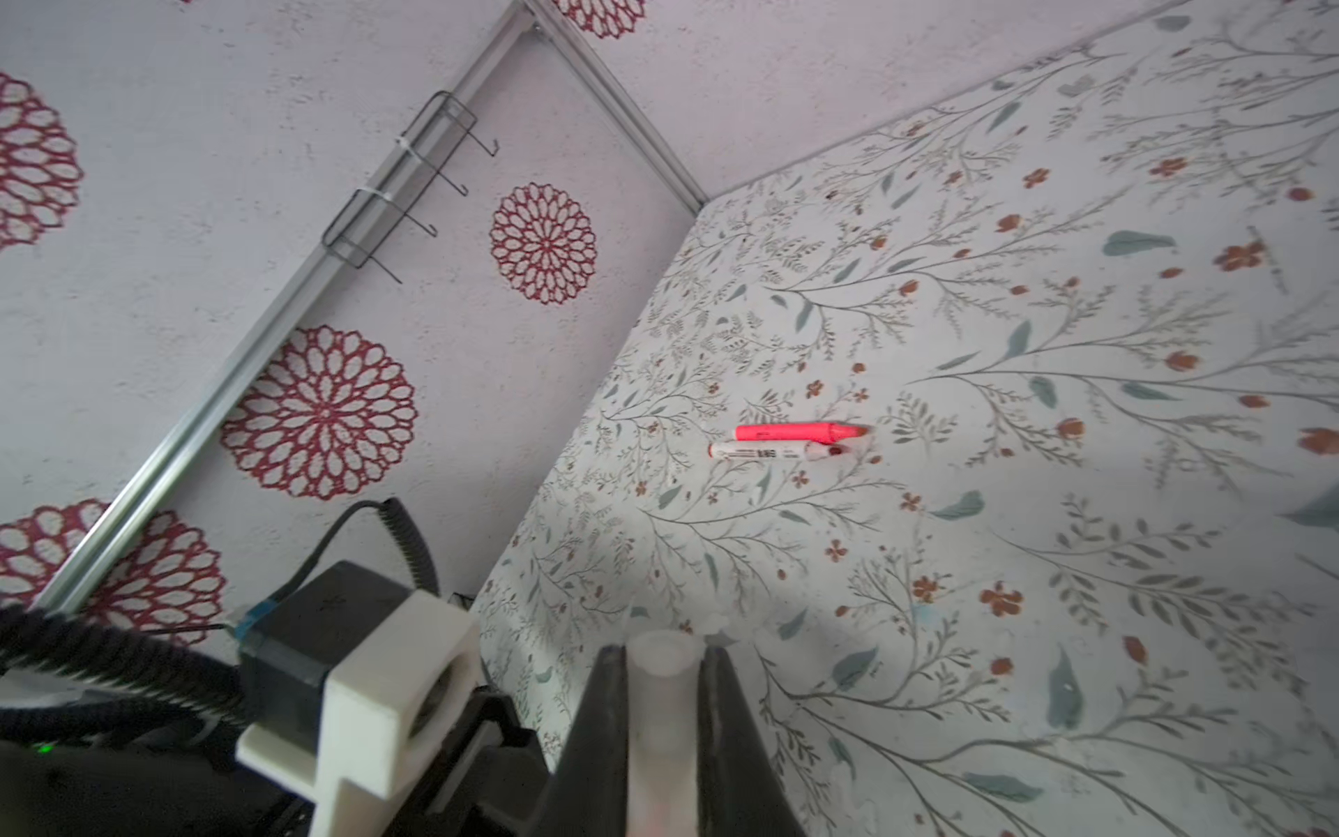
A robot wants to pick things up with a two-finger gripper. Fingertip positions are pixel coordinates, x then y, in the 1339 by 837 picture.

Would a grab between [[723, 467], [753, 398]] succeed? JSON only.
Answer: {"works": false, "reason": "off_balance"}

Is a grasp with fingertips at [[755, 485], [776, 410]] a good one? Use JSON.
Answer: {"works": true}

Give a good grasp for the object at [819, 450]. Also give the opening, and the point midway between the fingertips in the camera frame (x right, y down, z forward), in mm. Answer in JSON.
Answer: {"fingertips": [[772, 475], [788, 419]], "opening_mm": 49, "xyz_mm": [95, 31, 384]}

